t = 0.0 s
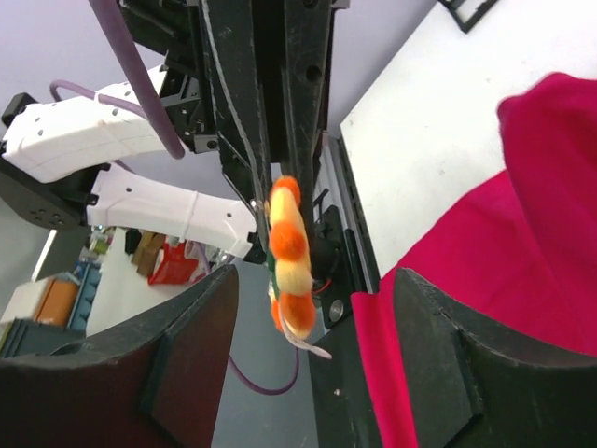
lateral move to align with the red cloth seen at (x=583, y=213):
6.2 inches to the right.
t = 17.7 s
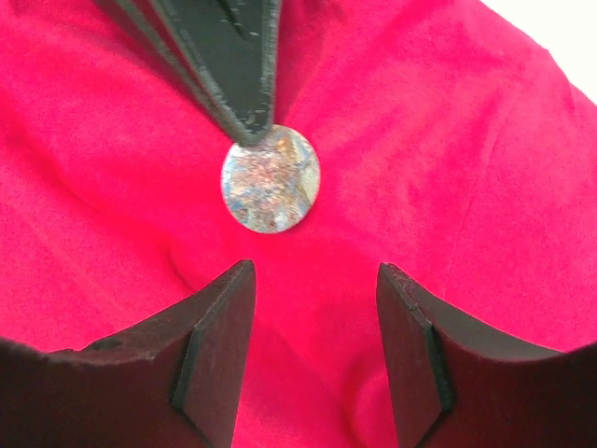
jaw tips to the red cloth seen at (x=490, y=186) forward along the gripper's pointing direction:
2.6 inches.
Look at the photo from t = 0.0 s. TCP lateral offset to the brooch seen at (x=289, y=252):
0.3 inches to the left.
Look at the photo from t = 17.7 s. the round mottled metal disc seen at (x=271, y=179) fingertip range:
1.7 inches.
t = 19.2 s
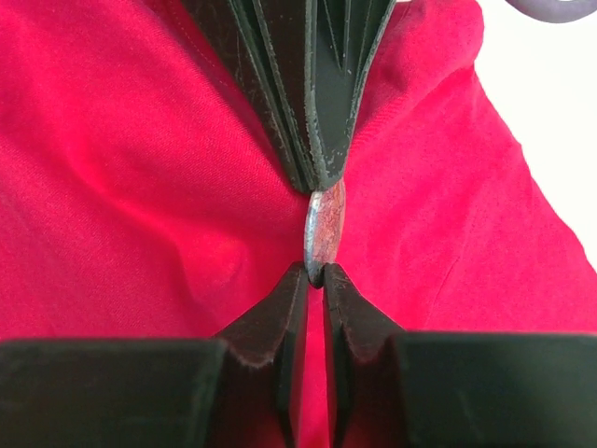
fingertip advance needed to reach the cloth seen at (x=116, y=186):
1.2 inches.
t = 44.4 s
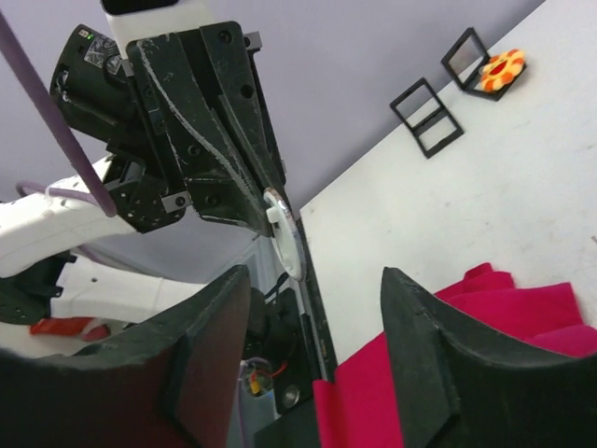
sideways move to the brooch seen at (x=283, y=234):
0.6 inches to the left.
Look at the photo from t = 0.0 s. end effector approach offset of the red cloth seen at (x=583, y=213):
2.9 inches.
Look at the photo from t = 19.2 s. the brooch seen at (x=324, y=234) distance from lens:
5.4 inches.
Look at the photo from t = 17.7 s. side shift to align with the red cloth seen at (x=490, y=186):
3.5 inches to the right.
